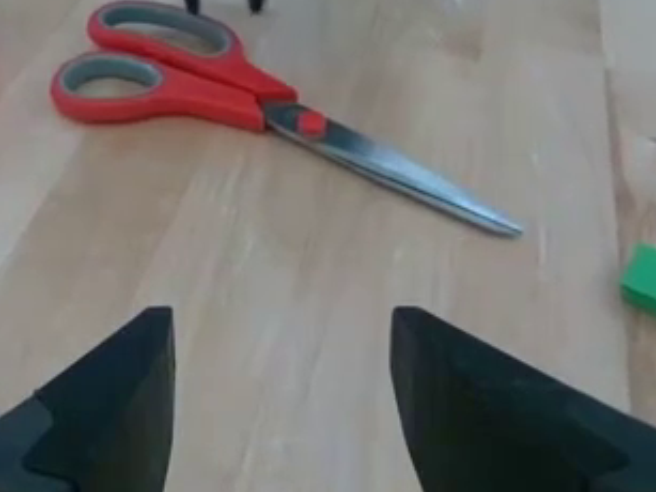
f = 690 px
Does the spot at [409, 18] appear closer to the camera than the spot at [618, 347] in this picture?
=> no
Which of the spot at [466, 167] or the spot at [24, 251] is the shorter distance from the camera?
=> the spot at [24, 251]
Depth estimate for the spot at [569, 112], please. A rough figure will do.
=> 11 in
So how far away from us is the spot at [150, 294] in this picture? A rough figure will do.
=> 8 in
